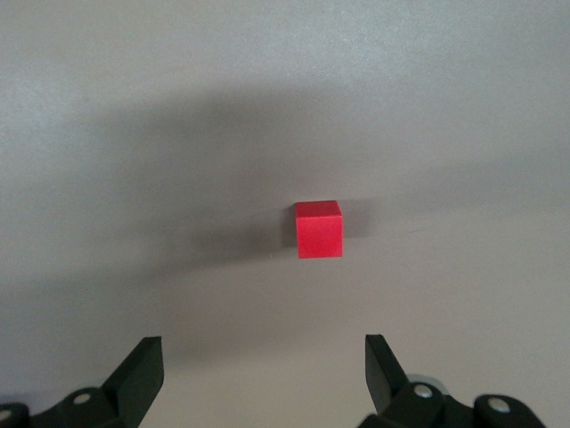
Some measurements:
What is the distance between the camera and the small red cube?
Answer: Roughly 26.3 cm.
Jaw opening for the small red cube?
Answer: About 3.5 cm.
